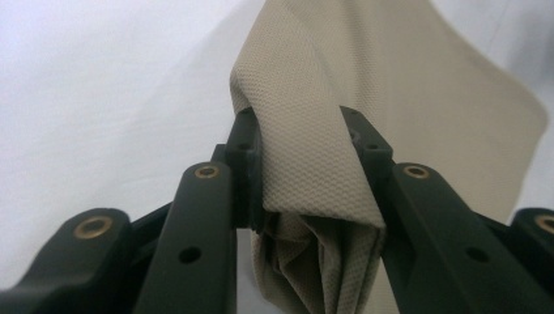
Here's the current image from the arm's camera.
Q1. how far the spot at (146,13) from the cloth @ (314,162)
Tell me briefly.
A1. The distance is about 5.5 in.

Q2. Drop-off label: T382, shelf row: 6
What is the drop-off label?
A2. The drop-off label is T382.

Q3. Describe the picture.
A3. A black two-fingered gripper is pinching a folded piece of beige, textured material above a pale surface.

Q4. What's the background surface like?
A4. A plain, pale whitish surface

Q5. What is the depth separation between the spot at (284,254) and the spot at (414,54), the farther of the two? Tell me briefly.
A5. The spot at (414,54) sits 3.5 in further back.

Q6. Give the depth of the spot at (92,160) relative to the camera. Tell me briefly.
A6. 4.9 in or so.

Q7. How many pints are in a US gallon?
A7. 8 pints

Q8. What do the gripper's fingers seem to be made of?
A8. They look like they're made of dark plastic, with metal fasteners.

